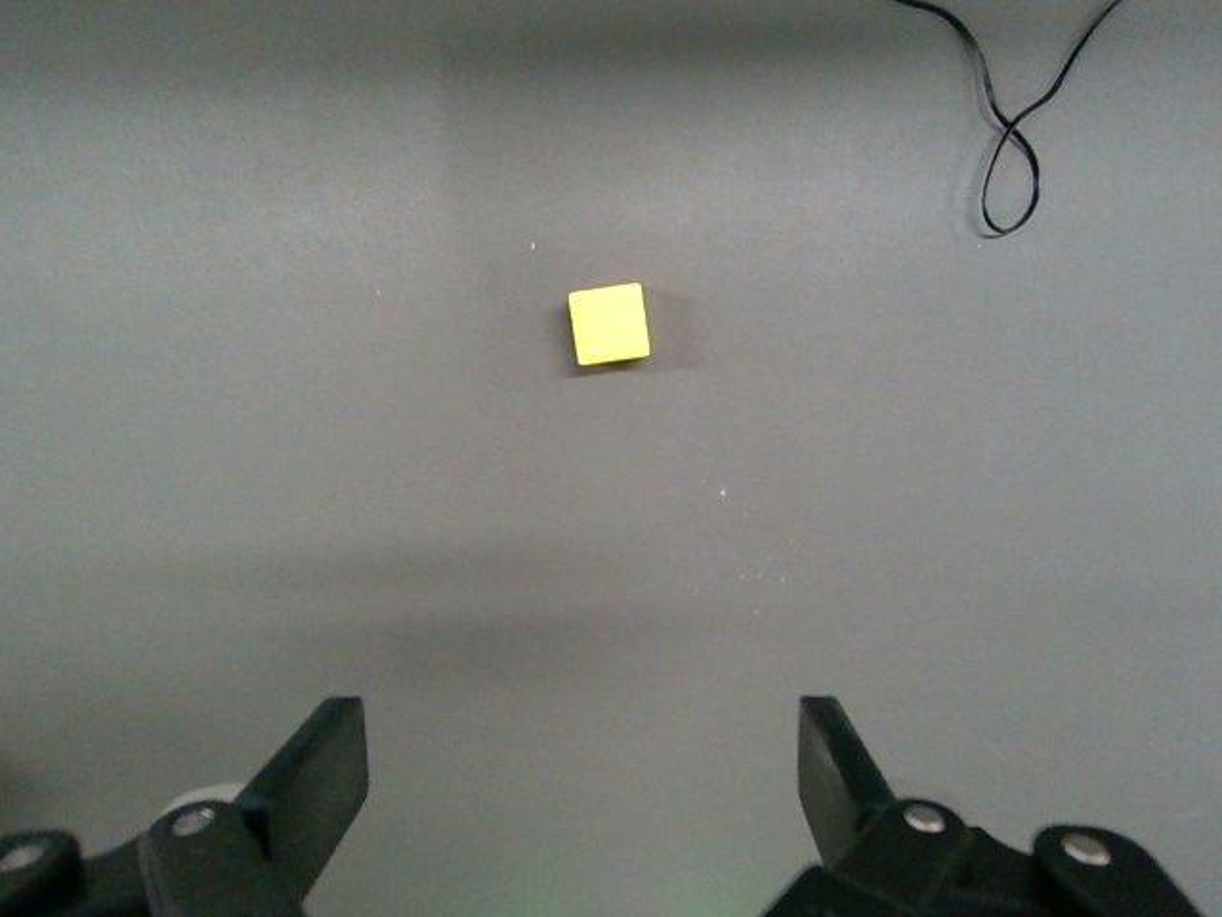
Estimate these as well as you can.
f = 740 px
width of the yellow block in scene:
5.2 cm
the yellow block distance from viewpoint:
52.6 cm
